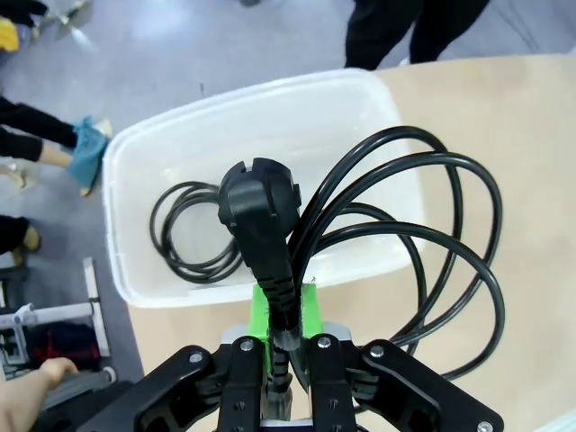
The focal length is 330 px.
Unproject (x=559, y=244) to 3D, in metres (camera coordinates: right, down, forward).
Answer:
(0.401, 0.032, 0.359)

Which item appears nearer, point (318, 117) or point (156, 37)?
point (318, 117)

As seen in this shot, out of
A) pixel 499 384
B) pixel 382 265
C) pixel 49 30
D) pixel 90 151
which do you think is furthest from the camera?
pixel 49 30

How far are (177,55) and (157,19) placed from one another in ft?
1.242

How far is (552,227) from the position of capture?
1.192 ft

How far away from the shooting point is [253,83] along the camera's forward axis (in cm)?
144.1

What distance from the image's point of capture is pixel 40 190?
1.582m

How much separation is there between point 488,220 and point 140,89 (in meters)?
1.733

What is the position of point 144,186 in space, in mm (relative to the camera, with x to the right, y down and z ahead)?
(-190, -48, 405)

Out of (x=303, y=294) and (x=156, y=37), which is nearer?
(x=303, y=294)

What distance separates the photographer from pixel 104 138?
4.875 feet

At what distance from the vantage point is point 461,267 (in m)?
0.383

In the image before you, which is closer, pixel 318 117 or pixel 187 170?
pixel 318 117

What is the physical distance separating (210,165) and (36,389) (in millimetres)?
818

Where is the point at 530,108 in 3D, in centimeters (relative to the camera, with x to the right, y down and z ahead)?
(37.9, -17.7, 38.4)

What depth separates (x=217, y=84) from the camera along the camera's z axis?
147.1cm

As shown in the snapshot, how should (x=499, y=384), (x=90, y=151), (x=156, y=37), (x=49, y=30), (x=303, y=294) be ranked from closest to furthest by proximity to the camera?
(x=303, y=294) → (x=499, y=384) → (x=90, y=151) → (x=156, y=37) → (x=49, y=30)

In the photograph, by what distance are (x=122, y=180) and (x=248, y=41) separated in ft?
4.604

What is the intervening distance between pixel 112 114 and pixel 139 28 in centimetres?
59.9

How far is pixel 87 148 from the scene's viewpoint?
1.382 metres

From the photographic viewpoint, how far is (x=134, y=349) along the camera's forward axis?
1378 millimetres

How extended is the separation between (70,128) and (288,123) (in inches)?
57.39

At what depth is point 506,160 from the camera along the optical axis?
0.385 m
